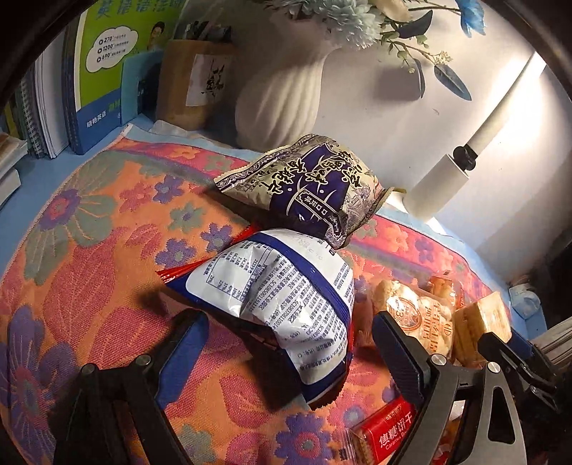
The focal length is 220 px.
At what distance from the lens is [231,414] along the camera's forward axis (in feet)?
0.298

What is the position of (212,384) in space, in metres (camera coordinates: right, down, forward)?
(-0.040, 0.070, 0.097)

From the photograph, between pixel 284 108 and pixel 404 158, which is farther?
pixel 404 158

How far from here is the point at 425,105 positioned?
0.206 m

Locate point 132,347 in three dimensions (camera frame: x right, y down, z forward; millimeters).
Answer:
(-83, 51, 89)

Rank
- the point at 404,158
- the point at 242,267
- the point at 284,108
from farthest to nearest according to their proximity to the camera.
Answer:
the point at 404,158, the point at 284,108, the point at 242,267

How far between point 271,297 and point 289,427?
0.082 metres

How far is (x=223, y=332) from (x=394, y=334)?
3.54 inches

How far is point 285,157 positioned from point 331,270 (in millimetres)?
101

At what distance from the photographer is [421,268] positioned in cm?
19.7

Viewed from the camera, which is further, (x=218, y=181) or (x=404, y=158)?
(x=404, y=158)

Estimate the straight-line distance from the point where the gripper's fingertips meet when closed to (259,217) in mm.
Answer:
76

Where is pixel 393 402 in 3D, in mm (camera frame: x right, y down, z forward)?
(78, 111, 121)

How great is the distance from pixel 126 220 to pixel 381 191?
0.205m

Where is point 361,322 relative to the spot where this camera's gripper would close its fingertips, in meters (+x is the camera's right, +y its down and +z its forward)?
(0.051, 0.013, 0.010)

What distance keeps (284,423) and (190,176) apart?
0.630ft

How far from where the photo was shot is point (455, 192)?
0.711 feet

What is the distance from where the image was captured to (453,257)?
211mm

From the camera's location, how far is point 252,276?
9.3 cm

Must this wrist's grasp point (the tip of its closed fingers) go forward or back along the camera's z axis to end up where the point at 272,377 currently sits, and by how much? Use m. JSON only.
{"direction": "back", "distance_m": 0.019}

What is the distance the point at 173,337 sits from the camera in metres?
0.081

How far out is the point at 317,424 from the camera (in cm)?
10.2

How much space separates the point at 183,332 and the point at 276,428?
0.075 m

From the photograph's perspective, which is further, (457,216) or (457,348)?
(457,216)

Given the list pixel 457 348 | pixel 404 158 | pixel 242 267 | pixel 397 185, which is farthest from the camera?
pixel 397 185

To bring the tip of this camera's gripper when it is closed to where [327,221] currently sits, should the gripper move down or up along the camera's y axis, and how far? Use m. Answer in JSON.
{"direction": "up", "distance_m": 0.055}

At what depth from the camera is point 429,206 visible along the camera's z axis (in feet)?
0.799
